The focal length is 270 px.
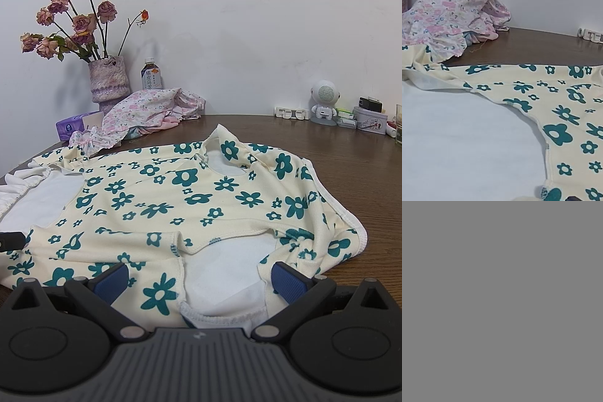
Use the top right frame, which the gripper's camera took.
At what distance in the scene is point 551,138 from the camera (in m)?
0.232

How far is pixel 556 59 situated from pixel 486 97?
0.247 metres

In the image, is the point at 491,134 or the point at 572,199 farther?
the point at 491,134

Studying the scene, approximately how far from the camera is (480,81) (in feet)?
1.046

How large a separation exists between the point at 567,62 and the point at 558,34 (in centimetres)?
29.5

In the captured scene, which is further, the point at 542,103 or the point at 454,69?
the point at 454,69

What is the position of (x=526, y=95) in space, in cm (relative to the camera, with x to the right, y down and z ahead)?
(2.8, -0.6, 30.6)

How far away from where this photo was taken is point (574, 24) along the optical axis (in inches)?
30.42

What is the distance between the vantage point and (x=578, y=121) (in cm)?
27.2

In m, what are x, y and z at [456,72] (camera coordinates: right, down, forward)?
(-0.058, -0.037, 0.342)

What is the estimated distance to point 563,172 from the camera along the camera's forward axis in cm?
19.6

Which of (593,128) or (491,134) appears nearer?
(491,134)

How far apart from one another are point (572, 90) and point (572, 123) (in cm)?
8.0

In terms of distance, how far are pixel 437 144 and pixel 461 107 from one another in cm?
6.5

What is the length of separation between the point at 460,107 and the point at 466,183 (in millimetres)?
105

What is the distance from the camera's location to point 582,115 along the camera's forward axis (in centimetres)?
28.5

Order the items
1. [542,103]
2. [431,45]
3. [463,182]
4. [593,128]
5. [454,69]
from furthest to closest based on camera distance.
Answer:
[431,45] > [454,69] > [542,103] > [593,128] > [463,182]

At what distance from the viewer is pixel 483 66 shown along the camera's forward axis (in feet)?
1.169

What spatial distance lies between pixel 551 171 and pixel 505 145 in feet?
0.145

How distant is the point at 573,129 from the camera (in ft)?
0.815

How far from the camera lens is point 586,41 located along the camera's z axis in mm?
734

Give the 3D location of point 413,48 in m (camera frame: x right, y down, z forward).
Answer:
(-0.114, -0.070, 0.337)

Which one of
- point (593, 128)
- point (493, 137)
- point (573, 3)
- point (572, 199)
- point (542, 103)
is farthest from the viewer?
point (573, 3)
